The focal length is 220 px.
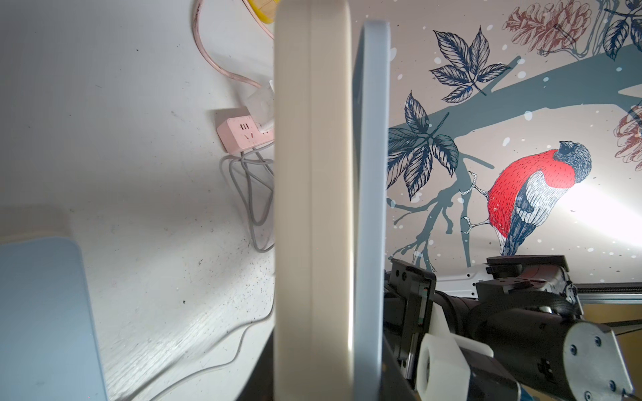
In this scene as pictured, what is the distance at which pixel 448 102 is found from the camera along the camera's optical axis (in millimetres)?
681

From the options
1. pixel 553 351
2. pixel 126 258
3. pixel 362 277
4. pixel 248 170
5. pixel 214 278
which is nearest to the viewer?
pixel 362 277

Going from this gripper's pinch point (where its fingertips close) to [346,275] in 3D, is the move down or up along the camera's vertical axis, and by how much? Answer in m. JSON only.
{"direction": "up", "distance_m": 0.032}

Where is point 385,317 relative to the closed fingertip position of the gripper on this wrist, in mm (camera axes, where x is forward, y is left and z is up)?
(107, -59, -51)

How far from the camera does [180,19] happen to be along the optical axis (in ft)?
1.00

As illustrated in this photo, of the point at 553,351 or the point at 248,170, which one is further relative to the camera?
the point at 248,170

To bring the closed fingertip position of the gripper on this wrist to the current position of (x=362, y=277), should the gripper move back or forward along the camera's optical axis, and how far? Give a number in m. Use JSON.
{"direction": "back", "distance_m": 0.035}

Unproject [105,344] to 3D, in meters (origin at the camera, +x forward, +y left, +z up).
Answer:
(0.184, 0.175, -0.113)

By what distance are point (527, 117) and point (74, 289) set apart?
0.91 meters

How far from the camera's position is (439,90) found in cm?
68.1

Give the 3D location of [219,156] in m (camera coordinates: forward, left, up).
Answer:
(0.322, 0.143, 0.053)

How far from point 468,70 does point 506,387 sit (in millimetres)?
748

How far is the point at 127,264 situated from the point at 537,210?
0.94m

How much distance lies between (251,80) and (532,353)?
489 mm

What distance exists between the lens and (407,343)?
0.655 ft

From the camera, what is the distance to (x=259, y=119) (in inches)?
13.91

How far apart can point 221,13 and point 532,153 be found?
828mm

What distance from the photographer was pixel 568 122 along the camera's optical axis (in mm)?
592

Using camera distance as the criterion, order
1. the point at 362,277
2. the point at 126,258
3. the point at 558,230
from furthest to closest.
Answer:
the point at 558,230, the point at 126,258, the point at 362,277

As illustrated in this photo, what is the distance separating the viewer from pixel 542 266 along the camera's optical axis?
38.9 centimetres

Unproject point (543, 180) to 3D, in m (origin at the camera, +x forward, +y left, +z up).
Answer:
(0.645, -0.642, 0.041)

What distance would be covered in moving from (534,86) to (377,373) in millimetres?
836

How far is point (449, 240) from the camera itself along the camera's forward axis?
78.7 centimetres

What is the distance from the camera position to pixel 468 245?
76.9cm

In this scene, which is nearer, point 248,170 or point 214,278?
point 214,278

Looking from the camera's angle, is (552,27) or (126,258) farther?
(552,27)

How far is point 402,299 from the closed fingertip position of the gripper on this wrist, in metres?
0.14
